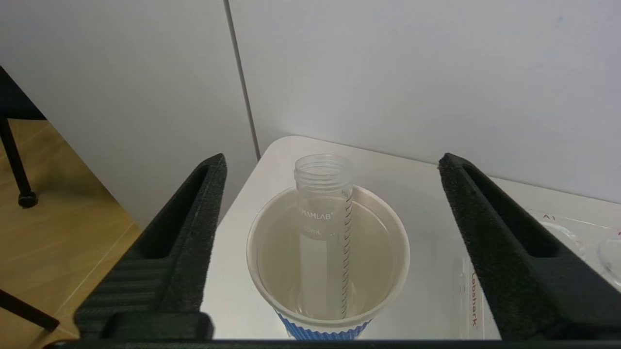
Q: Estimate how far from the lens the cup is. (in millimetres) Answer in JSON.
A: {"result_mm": 156}
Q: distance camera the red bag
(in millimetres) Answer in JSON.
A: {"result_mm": null}
